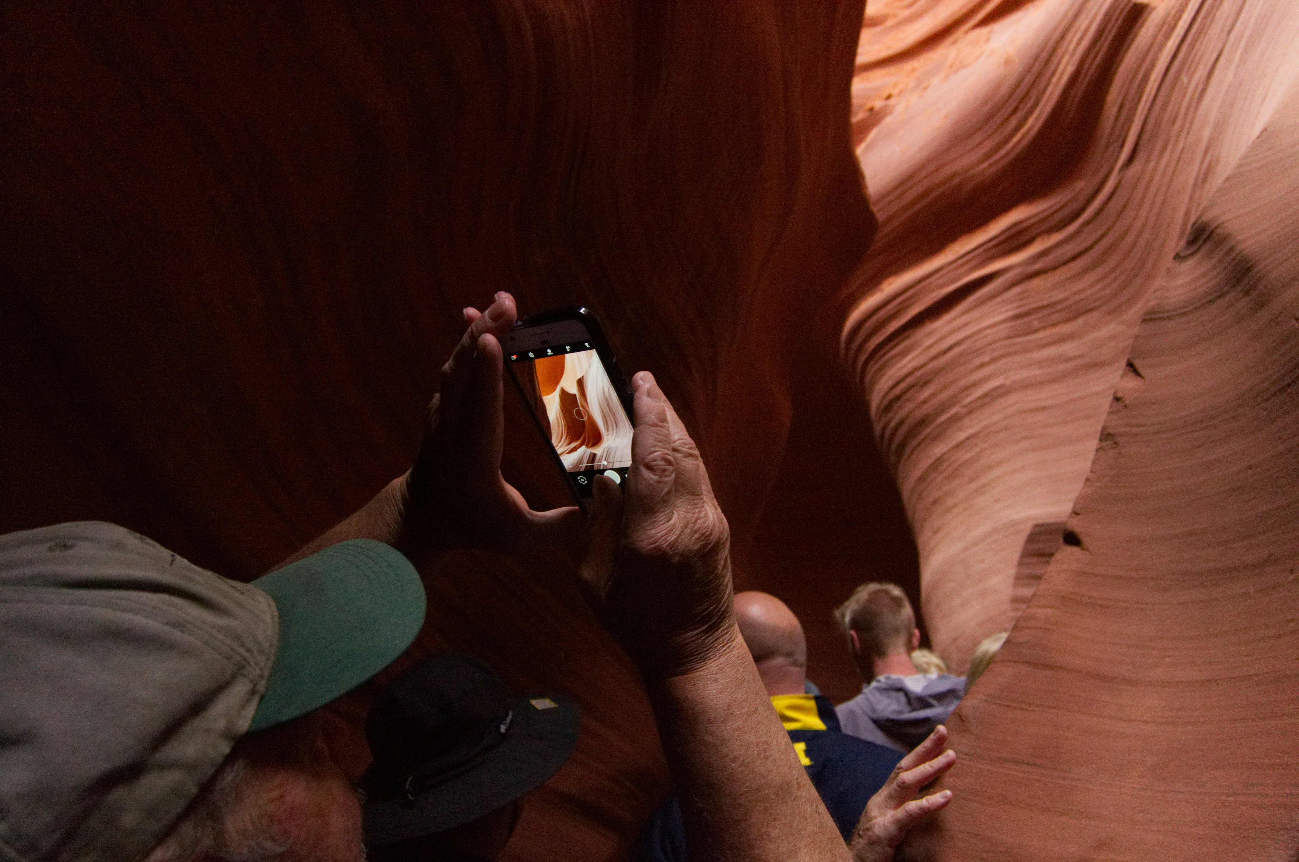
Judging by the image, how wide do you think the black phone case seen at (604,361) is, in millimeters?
76
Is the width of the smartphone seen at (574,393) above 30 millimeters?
Yes.
